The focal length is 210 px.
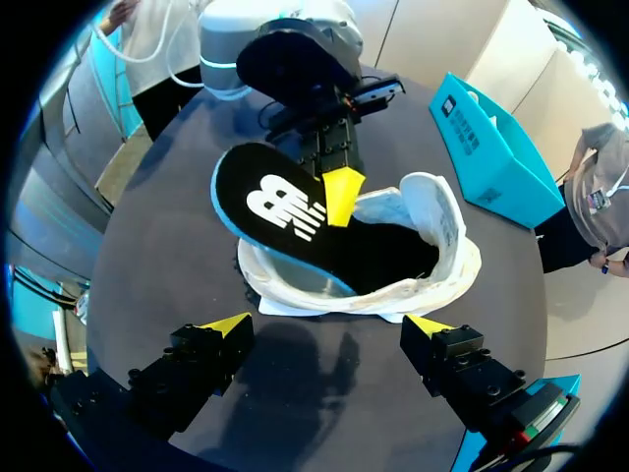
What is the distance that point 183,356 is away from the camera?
54 mm

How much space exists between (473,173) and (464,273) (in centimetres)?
23.2

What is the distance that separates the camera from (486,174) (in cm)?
27.2

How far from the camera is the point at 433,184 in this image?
11.3cm

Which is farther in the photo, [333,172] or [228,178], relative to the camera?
[333,172]

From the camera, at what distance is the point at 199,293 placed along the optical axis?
20.5 cm

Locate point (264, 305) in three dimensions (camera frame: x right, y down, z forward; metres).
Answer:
(-0.067, 0.068, 0.207)

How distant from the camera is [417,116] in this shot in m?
0.429

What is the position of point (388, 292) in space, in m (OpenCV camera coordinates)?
(0.041, 0.034, 0.132)

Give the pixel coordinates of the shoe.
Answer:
[432, 247]

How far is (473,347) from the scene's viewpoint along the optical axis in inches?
2.32

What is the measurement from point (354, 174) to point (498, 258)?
362mm

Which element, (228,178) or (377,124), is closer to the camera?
(228,178)

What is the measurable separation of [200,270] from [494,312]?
45.0 cm

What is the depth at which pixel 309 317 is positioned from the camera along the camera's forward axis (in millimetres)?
217

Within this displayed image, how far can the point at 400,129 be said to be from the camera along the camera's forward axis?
384 millimetres

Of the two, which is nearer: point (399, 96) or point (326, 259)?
point (326, 259)

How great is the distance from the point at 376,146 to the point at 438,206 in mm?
272
